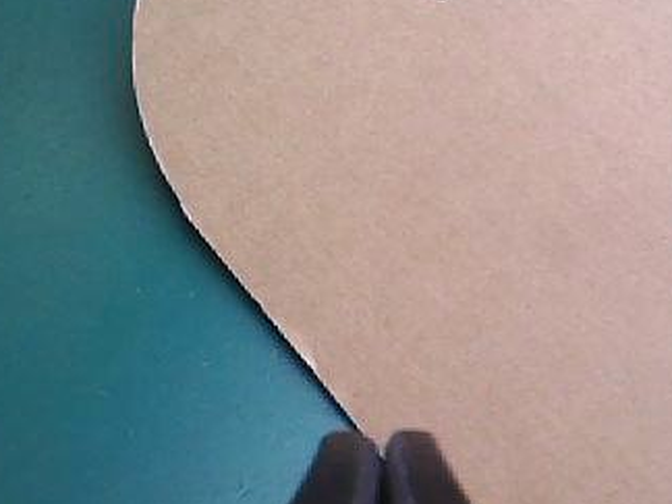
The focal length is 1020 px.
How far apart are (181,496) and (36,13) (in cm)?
17.2

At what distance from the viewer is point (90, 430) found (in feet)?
0.847

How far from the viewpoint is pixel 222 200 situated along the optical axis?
0.969 ft

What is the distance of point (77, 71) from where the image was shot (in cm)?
32.3

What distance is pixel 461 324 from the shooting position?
0.883 feet

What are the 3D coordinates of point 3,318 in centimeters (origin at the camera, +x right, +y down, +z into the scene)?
(-8.8, 1.7, 27.5)

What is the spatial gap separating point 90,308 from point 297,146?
76 mm

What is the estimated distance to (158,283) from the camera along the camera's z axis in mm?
282

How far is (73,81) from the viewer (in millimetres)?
320

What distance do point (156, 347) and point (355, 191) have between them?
71 mm

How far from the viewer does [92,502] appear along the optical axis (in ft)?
0.815

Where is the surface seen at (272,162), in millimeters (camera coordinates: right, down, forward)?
(-19, -26, 301)

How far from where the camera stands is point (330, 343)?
26.9 cm

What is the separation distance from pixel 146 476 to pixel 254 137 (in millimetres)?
106

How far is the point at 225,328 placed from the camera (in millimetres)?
275

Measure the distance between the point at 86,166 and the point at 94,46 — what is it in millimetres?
48

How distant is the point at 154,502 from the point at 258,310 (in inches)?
2.28

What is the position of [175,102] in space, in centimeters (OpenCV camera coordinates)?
(-4.9, -4.6, 31.5)
